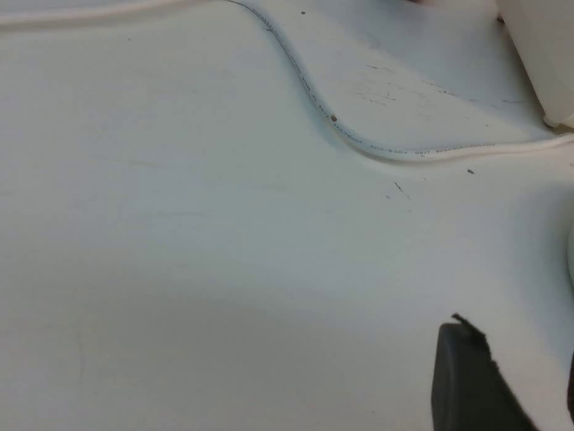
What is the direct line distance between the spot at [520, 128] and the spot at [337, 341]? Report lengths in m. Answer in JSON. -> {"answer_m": 0.257}
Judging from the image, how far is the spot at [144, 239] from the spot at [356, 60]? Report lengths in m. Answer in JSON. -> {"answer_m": 0.227}
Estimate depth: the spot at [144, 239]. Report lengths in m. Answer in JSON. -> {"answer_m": 0.236}
